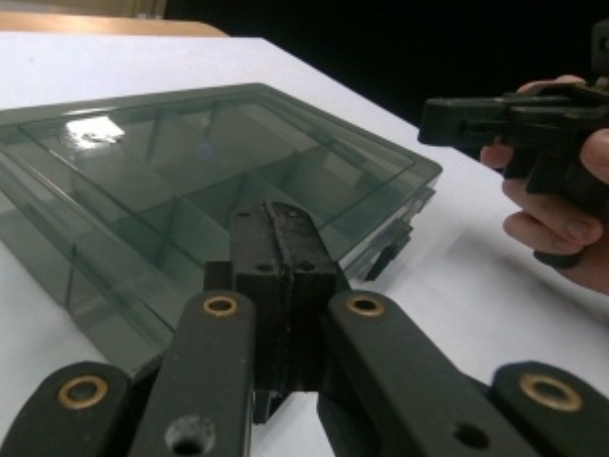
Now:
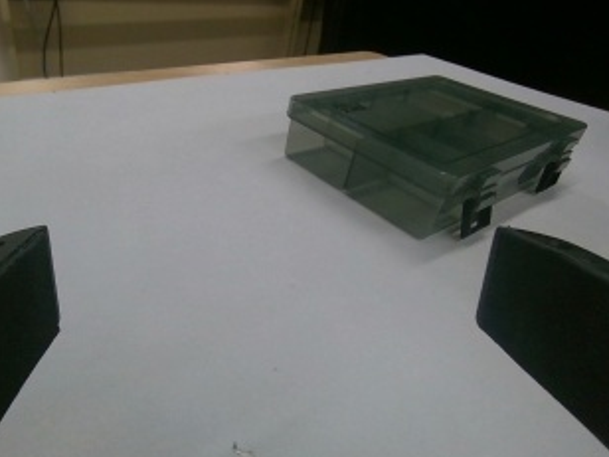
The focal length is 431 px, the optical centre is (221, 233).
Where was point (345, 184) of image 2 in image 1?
[66, 300]
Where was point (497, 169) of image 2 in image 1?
hidden
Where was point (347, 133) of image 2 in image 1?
[56, 217]
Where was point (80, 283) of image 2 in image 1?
out of view
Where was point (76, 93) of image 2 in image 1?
out of view
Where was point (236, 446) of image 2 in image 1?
out of view
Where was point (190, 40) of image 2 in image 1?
out of view
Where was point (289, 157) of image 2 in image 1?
out of view
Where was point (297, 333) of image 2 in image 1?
out of view
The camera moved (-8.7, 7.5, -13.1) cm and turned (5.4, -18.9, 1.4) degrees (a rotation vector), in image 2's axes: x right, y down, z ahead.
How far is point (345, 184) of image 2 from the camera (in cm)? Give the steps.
Match in image 1: (66, 300)
Lens distortion: small
Corrected for the turn = (66, 300) rotated by (-5.4, 18.9, -1.4) degrees = (215, 339)
Disparity in y = 339 - 184 = 155 px
Pixels from centre = 339 - 233 = 106 px
Depth = (focal length * move down - pixels from centre * move ahead) / disparity = (431 * 7.5 - 106 * (-13.1)) / 155 = (3232.5 - (-1388.6)) / 155 = 4621.1 / 155 = 29.8 cm
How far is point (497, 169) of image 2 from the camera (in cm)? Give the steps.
Match in image 1: hidden, so can't triangulate
Estimated depth ~ 26.1 cm
